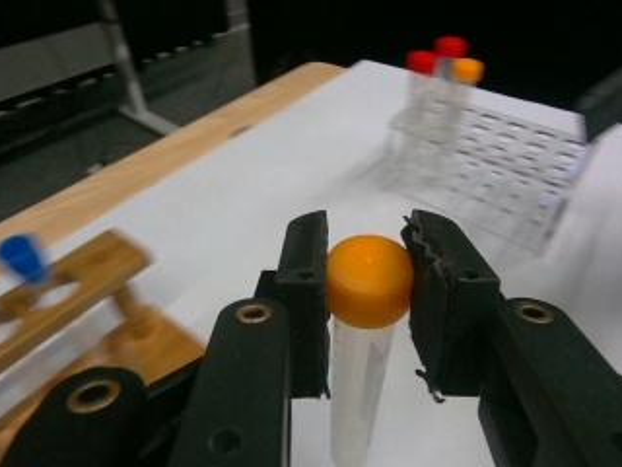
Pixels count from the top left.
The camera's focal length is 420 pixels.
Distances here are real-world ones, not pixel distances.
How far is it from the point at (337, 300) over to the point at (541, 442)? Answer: ~5 centimetres
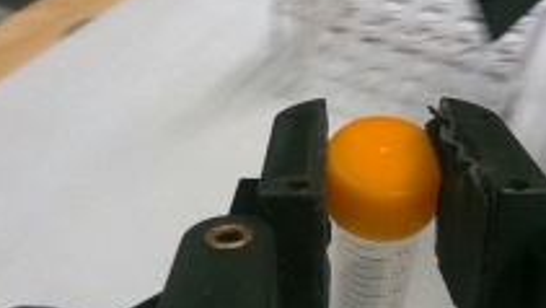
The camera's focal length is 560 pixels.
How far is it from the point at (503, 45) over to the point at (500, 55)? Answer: ~1 centimetre
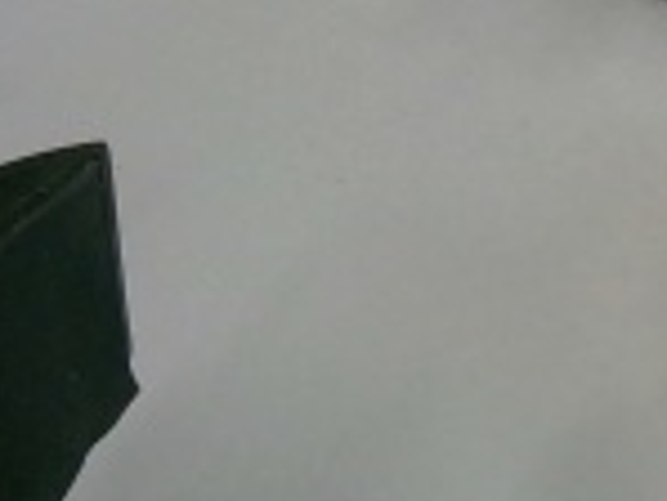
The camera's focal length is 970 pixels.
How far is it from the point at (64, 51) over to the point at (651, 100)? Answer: ~19 centimetres
